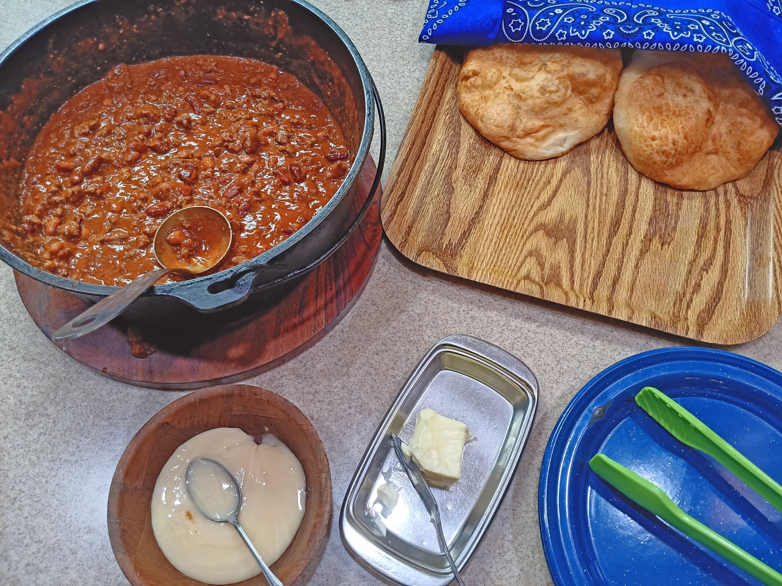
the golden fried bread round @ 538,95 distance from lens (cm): 58.7
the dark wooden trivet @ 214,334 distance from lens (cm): 54.0
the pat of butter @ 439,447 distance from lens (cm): 49.0
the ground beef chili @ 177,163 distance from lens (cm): 56.7
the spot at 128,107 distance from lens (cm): 60.3
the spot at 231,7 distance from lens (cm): 59.4
